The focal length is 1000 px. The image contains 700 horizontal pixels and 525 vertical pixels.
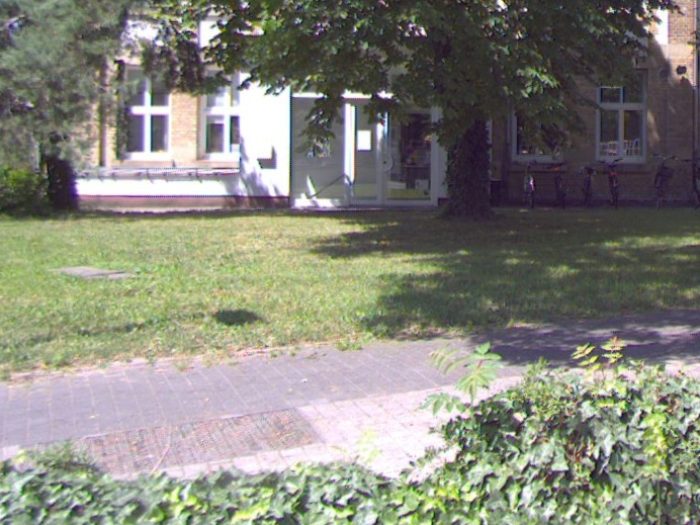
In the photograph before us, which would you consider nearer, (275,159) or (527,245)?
(527,245)

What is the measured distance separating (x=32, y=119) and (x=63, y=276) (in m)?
9.84

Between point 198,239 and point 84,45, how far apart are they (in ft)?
18.4

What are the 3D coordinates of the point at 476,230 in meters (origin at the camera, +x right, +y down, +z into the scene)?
(1.72, -0.40, 13.65)

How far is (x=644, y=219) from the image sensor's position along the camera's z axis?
14.5 meters

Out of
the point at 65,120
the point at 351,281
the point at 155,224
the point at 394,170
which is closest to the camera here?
the point at 351,281

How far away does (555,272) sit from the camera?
9.23 m

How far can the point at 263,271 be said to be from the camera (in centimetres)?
996

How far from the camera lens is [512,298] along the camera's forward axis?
26.5 feet

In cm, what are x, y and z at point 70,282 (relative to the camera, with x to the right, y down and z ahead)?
(-240, 14, 981)

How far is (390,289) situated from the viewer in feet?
28.4

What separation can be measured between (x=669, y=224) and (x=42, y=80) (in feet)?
38.0

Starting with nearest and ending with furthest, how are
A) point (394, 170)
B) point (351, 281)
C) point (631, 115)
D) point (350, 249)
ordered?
point (351, 281)
point (350, 249)
point (394, 170)
point (631, 115)

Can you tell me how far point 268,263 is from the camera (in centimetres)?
1062

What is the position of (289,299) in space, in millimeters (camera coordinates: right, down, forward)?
(-442, 276, 8453)

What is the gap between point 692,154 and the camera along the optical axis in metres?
23.6

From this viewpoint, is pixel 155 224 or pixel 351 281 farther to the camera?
pixel 155 224

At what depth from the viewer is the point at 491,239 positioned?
12.3m

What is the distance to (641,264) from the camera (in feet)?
31.8

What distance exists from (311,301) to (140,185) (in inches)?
666

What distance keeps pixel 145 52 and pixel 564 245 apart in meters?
12.9

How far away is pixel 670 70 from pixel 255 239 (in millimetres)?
13697
